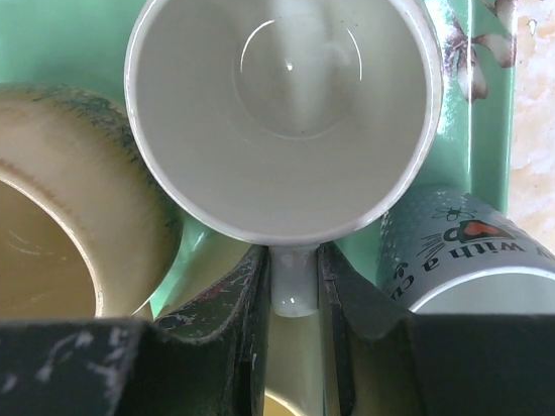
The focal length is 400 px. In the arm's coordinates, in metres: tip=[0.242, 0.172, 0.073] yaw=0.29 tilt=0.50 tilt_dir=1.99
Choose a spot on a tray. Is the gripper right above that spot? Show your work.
Tray: pixel (62, 11)
Going straight down, the gripper lands at: (297, 252)
Offset right in the picture ≈ -0.109 m
Offset up in the picture ≈ 0.087 m
Picture right, in the arm's axes = (cos(yaw), sin(yaw)) = (cos(0.29), sin(0.29)) = (0.958, 0.286)
Picture up, in the arm's axes = (-sin(yaw), cos(yaw)) = (-0.286, 0.958)
Move = offset right × picture right + offset up × picture up = -0.109 × (0.958, 0.286) + 0.087 × (-0.286, 0.958) = (-0.129, 0.052) m
New position = tip + move = (0.242, 0.172) + (-0.129, 0.052) = (0.113, 0.224) m
Distance to move = √((-0.129)² + 0.052²) = 0.139 m
Lined up (within 0.02 m)? 0.139 ≥ 0.02, so no
